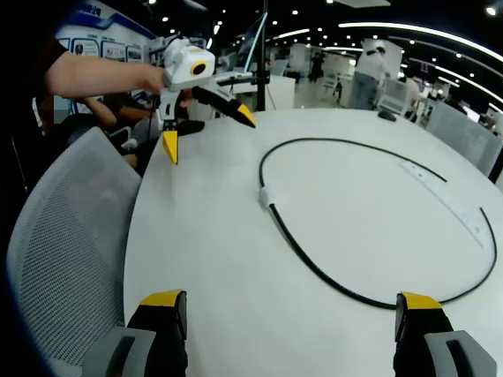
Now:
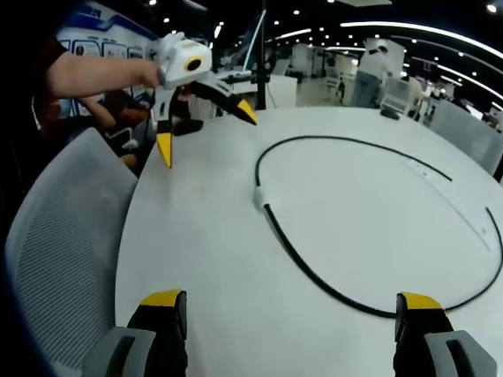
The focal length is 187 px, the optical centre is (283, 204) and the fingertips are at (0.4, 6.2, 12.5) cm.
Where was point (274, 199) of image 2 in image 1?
[279, 199]
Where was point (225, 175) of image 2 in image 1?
[229, 174]
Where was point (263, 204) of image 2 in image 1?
[268, 203]
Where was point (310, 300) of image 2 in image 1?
[314, 295]
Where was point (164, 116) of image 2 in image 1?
[170, 115]
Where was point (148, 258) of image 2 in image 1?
[154, 257]
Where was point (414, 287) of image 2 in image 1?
[411, 284]
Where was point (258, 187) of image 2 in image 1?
[262, 187]
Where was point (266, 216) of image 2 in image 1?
[271, 215]
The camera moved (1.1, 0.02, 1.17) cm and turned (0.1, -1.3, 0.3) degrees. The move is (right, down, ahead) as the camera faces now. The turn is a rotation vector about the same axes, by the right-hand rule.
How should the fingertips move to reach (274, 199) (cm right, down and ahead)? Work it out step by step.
In image 1: (279, 199)
Lens distortion: small
Without the rotation = (279, 199) rotated by (-0.1, 1.3, -0.3) degrees = (283, 199)
Disparity in x = 283 - 274 = 9 px, too small to triangulate
Depth by eye ≈ 26.7 cm
Right of the camera = (x - centre x) × depth / focal length = (274 - 283) × 26.7 / 187 = -1.3 cm
Down from the camera = (y - centre y) × depth / focal length = (199 - 204) × 26.7 / 187 = -0.7 cm
Offset = (right, down, depth) - fingertips = (-1.3, -0.7, 26.7) - (0.4, 6.2, 12.5) = (-1.7, -6.9, 14.2) cm
If I closed now, would that point be between the fingertips? no
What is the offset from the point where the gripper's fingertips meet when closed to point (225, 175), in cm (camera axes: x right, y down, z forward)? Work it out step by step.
In image 1: (229, 174)
Lens distortion: small
Without the rotation = (229, 174) rotated by (-0.1, 1.3, -0.3) degrees = (233, 175)
Disparity in x = 233 - 225 = 8 px, too small to triangulate
Depth by eye ≈ 30.9 cm
Right of the camera ≈ -10.0 cm
Down from the camera ≈ -5.0 cm
Offset = (right, down, depth) - fingertips = (-10.0, -5.0, 30.9) - (0.4, 6.2, 12.5) = (-10.4, -11.2, 18.4) cm
If I closed now, would that point be between the fingertips? no
